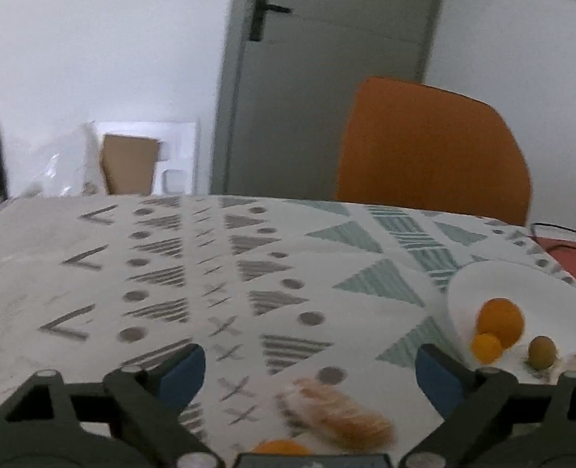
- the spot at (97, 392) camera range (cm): 8
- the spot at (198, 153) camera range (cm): 160
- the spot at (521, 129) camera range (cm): 106
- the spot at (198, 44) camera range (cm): 139
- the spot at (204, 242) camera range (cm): 36
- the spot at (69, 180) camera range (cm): 131
